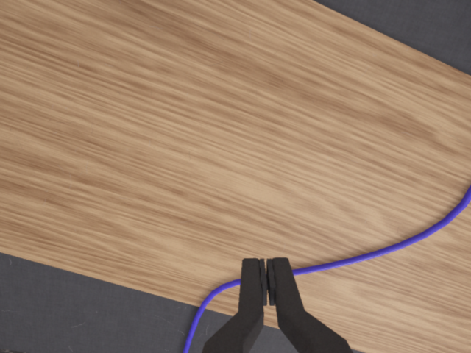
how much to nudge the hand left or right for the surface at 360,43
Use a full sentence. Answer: The lateral shift required before the jaws line up with the surface at 360,43 is 54 mm to the right.
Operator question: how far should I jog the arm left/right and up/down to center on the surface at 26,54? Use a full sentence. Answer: To aim the arm at the surface at 26,54, jog it 128 mm to the left and 75 mm up.
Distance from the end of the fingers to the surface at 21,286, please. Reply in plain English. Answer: Straight-line range from the fingertips to the surface at 21,286: 236 mm.
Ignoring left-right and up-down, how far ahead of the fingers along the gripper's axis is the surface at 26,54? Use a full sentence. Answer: Counting only the direction the gripper points, the surface at 26,54 is ahead of the jaw tips by 85 mm.
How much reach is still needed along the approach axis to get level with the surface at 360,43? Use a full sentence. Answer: The remaining forward travel before the fingers are even with the surface at 360,43 is 83 mm.
